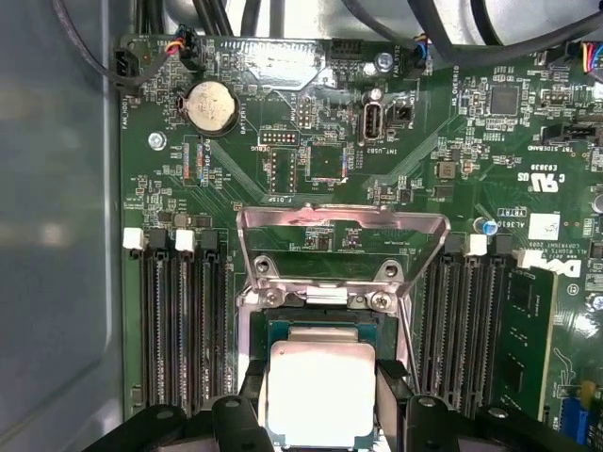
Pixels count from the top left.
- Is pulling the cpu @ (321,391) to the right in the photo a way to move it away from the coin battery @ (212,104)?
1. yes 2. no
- 1
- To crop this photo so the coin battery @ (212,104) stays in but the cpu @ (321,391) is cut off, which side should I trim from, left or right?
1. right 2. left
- 1
